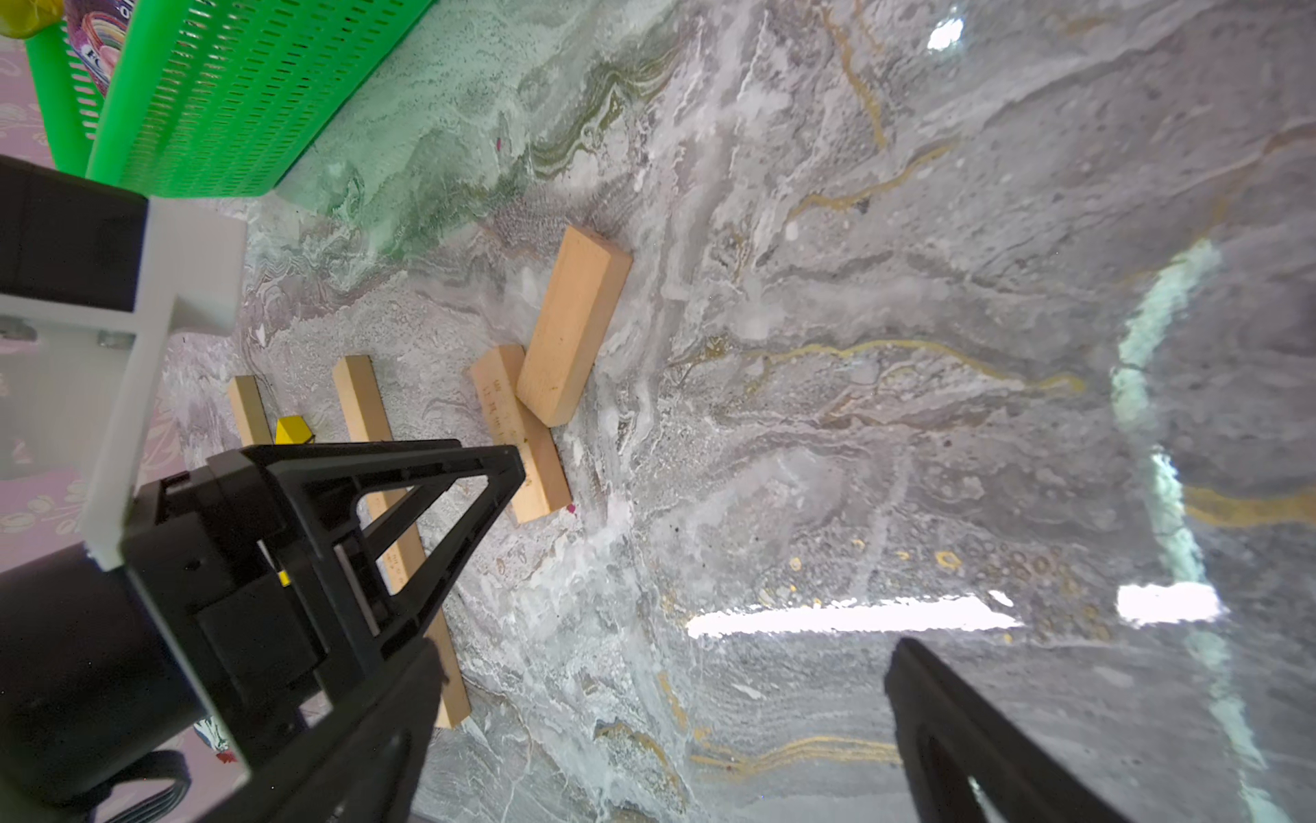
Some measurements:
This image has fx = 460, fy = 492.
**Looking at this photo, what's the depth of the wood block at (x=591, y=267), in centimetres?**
Maybe 17.3 cm.

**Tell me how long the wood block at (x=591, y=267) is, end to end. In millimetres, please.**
Around 76 mm long.

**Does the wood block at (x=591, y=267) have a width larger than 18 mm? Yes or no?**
yes

